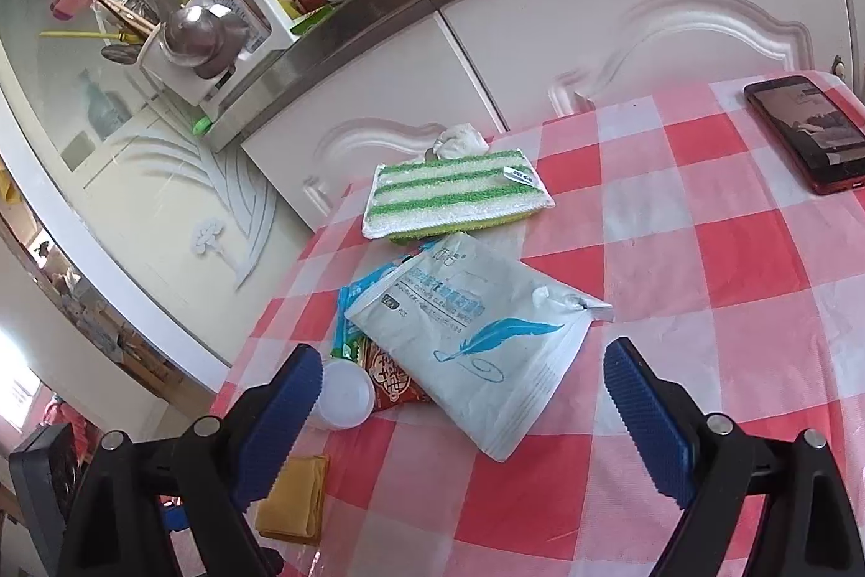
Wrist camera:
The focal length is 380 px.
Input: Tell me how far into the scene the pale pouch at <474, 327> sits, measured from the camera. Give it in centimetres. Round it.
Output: 19 cm
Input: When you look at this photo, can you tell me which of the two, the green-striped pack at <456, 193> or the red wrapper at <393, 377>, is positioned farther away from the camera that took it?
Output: The green-striped pack
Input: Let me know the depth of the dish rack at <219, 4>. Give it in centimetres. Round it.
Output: 35 cm
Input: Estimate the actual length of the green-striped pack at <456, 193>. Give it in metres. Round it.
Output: 0.13 m
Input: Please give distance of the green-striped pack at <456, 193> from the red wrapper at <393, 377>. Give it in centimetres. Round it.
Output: 13 cm
